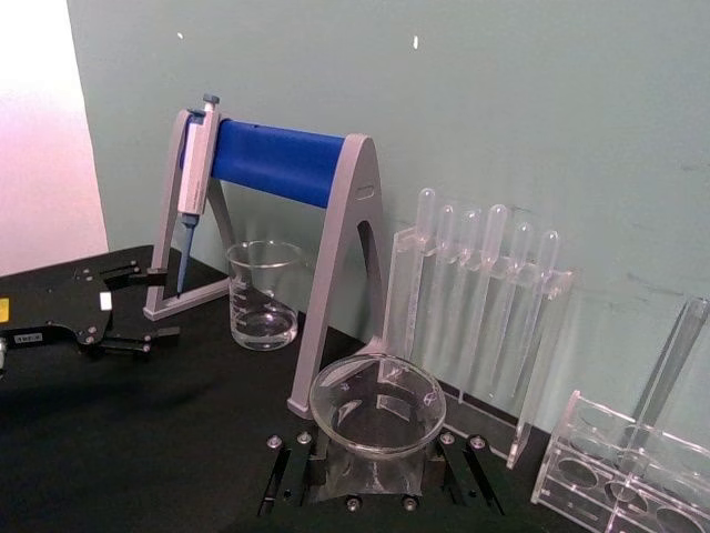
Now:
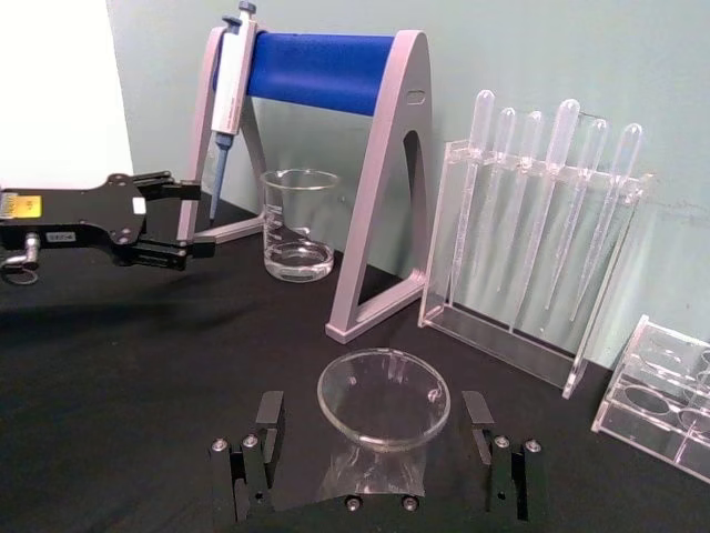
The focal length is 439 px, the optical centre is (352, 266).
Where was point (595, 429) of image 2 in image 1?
[534, 500]
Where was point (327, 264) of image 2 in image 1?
[292, 330]
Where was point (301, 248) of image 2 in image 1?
[266, 314]
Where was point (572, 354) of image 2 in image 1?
[516, 422]
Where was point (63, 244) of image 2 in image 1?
[31, 344]
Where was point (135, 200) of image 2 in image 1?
[102, 295]
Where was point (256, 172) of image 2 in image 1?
[224, 239]
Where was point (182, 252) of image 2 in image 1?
[147, 347]
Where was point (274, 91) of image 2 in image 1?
[237, 177]
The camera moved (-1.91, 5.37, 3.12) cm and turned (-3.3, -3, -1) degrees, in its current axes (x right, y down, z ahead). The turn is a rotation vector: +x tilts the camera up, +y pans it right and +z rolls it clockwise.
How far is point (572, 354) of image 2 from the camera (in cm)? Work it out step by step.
Match in image 1: (516, 422)
Lens distortion: small
Without the rotation = (516, 422) rotated by (3.3, 3, 1) degrees = (537, 400)
Disparity in y = 400 − 354 = 46 px
Pixels from centre = 400 − 266 = 134 px
Depth = (focal length × move down − pixels from centre × move ahead) / disparity = (439 × 5.37 − 134 × 3.12) / 46 = (2357.43 − 418.08) / 46 = 1939.35 / 46 = 42.2 cm
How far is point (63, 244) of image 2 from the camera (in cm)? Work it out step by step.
Match in image 1: (31, 344)
Lens distortion: small
Without the rotation = (31, 344) rotated by (3.3, 3, 1) degrees = (66, 311)
Disparity in y = 311 − 244 = 67 px
Pixels from centre = 311 − 266 = 45 px
Depth = (focal length × move down − pixels from centre × move ahead) / disparity = (439 × 5.37 − 45 × 3.12) / 67 = (2357.43 − 140.4) / 67 = 2217.03 / 67 = 33.1 cm
